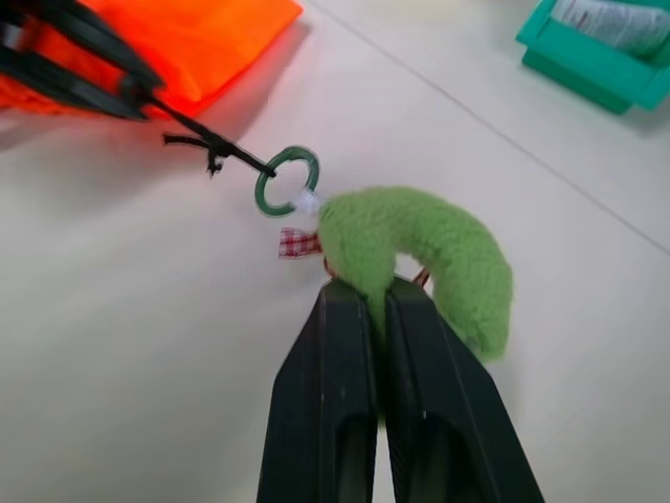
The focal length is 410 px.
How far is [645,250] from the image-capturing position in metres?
0.27

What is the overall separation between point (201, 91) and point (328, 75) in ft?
0.34

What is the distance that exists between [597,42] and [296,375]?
1.280 ft

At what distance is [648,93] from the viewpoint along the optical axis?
1.081 feet

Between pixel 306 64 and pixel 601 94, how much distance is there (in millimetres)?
257

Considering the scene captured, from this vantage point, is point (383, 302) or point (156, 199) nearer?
point (383, 302)

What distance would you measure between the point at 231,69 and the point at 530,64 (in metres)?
0.27

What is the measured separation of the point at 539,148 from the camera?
0.31 metres

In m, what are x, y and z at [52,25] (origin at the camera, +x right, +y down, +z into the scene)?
(-0.124, -0.101, 0.183)

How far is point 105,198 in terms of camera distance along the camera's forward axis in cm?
21.4

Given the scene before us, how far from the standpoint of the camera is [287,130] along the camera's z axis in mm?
268

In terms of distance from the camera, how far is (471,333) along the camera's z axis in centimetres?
9.0

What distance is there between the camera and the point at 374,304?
82mm

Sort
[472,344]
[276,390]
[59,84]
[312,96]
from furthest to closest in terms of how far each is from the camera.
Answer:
1. [312,96]
2. [59,84]
3. [472,344]
4. [276,390]

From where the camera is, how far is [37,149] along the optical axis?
0.22 metres

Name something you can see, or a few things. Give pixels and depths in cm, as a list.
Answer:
- green tag [419,257]: 9.9 cm

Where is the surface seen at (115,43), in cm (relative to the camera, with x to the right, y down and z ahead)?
(-10.0, -9.7, 19.0)

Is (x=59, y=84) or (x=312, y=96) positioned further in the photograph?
(x=312, y=96)
